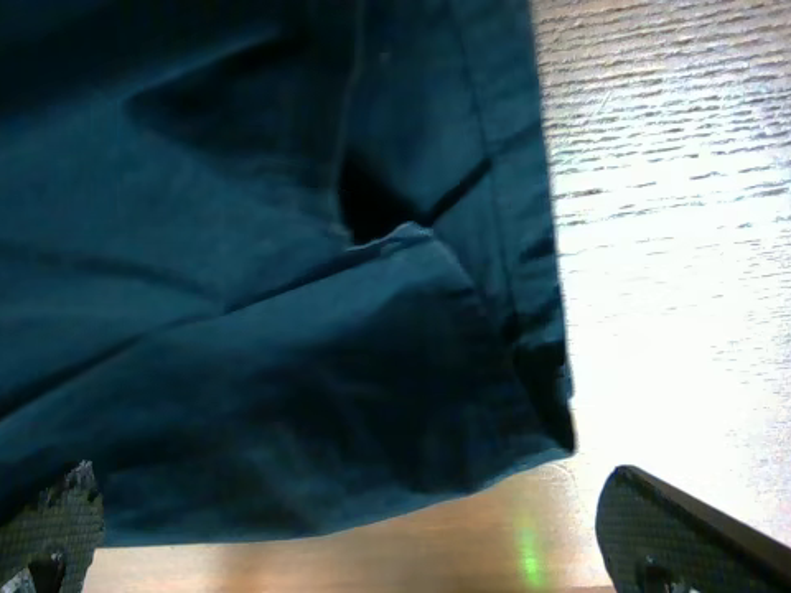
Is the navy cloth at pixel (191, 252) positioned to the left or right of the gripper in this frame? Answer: Left, that's it.
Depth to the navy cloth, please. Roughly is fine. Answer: It's 16 cm away.
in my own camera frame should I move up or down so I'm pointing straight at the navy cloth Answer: The answer is up.
